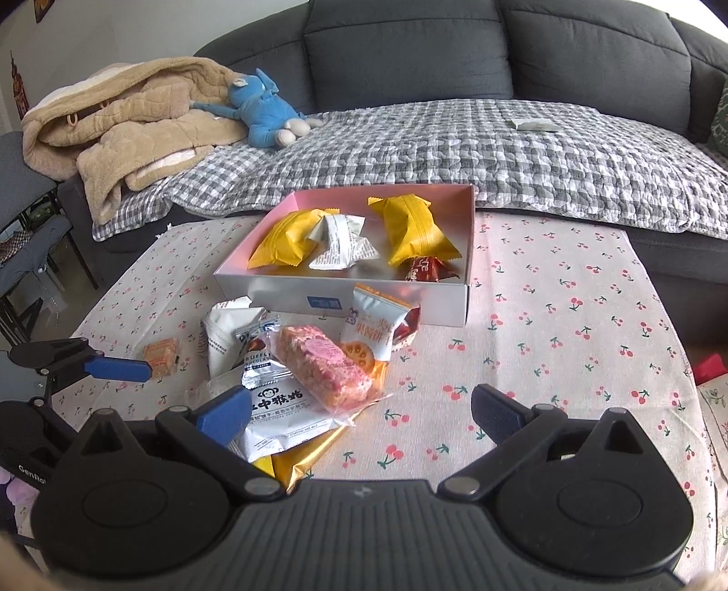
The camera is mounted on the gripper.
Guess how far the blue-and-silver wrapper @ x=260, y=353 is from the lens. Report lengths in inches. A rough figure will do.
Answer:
9 inches
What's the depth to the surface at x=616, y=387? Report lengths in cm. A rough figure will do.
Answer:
20 centimetres
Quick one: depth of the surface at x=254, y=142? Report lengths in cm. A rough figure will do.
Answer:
74 centimetres
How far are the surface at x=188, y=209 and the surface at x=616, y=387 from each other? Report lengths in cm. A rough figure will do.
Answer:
72 centimetres
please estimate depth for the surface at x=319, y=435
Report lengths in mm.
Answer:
218 millimetres
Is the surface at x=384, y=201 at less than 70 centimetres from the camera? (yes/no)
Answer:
yes
